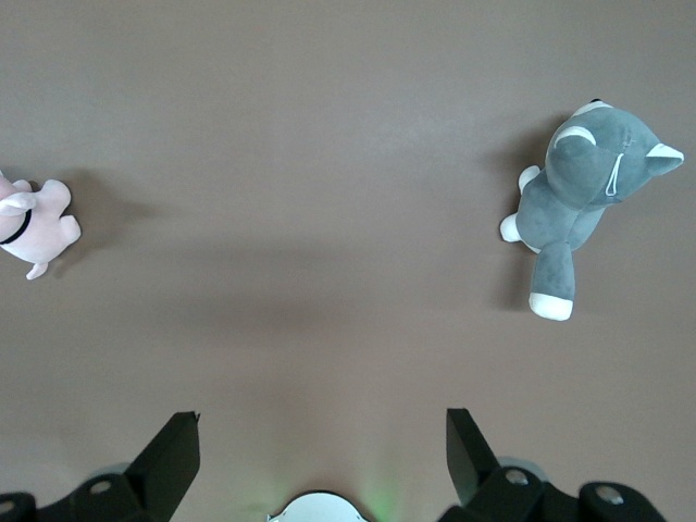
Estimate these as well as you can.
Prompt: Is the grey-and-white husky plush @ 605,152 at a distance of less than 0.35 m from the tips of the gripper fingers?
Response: no

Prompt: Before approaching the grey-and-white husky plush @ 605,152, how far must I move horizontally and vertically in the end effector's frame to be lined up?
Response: 0.289 m right / 0.144 m up

